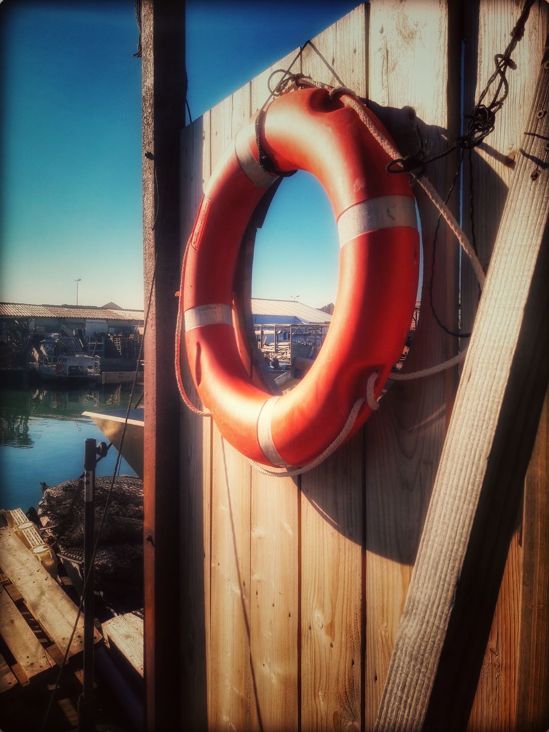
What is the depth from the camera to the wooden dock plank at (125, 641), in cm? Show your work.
Opposite edges: (138, 614), (138, 674)
Actual span across the line of sight: about 33.1 cm
Apparent span = 674 - 614 = 60 px
Focal length: about 430 px
Distance from the camera = focal length * actual span / apparent span = 430 * 33.1 / 60 = 237.2 cm
